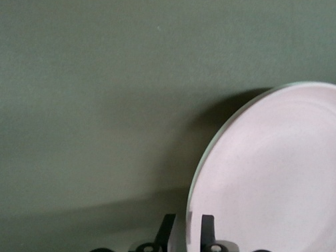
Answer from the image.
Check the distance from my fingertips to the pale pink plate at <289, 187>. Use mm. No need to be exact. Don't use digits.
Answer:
one hundred millimetres
